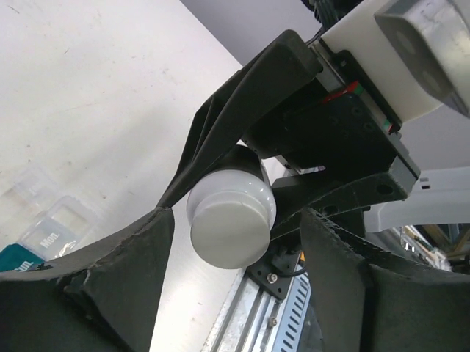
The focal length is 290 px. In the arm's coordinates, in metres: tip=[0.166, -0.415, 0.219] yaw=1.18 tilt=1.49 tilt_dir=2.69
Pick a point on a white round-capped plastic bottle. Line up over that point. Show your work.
White round-capped plastic bottle: at (230, 208)
Spot straight below the gripper: (235, 213)
Gap right in the picture ≈ -0.010 m
Gap up in the picture ≈ -0.004 m
Picture right, in the arm's axes = (cos(yaw), sin(yaw)) = (cos(1.18), sin(1.18)) = (0.381, 0.925)
Picture up, in the arm's axes = (-sin(yaw), cos(yaw)) = (-0.925, 0.381)
Move = gap right × picture right + gap up × picture up = -0.010 × (0.381, 0.925) + (-0.004) × (-0.925, 0.381) = (0.000, -0.011) m
Goal = tip + move = (0.166, -0.415) + (0.000, -0.011) = (0.166, -0.426) m
Length of the move = √(0.000² + (-0.011)²) = 0.011 m
Lined up before the move (within 0.02 m)? 0.011 < 0.02, so yes
